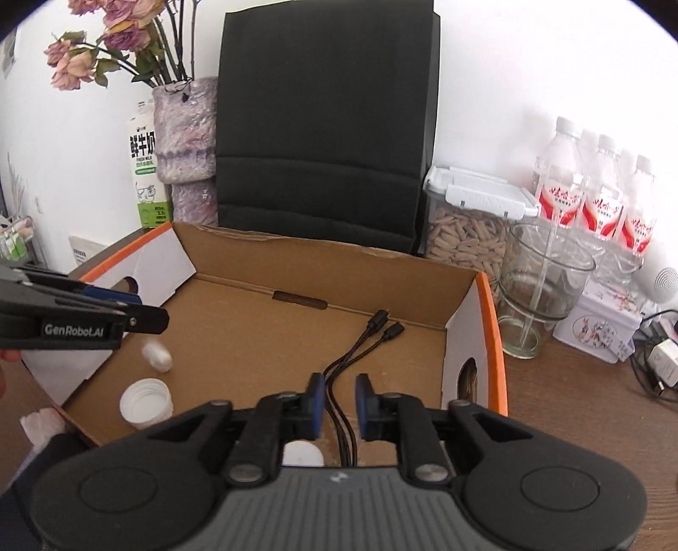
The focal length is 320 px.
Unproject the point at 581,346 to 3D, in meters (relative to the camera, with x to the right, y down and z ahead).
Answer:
(0.262, 0.043, 0.268)

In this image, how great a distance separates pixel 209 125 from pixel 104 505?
1.414 feet

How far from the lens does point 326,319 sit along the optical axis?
11.69 inches

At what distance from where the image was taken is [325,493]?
50 millimetres

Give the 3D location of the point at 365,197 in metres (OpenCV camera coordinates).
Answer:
(0.025, -0.111, 0.308)

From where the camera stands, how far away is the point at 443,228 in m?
0.296

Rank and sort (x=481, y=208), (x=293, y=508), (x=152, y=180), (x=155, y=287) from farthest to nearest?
(x=152, y=180) → (x=155, y=287) → (x=481, y=208) → (x=293, y=508)

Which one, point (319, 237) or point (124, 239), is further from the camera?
point (124, 239)

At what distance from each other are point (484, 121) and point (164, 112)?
411 mm

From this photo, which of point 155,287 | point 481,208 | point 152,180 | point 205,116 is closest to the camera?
point 481,208

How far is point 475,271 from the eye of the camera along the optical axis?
0.806ft

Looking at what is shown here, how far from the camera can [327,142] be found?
291 millimetres

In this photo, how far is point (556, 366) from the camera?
253mm

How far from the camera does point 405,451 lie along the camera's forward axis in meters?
0.064

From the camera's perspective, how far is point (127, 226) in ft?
2.201

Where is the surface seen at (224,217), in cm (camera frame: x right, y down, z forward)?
(-15.4, -11.8, 38.6)

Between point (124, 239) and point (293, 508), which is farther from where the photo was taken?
point (124, 239)

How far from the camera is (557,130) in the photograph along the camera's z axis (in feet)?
0.816

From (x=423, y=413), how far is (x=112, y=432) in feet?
0.751

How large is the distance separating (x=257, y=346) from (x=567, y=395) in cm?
28.6

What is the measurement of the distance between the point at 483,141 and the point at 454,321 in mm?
235

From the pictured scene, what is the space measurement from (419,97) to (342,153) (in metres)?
0.098

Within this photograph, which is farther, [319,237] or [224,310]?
[319,237]
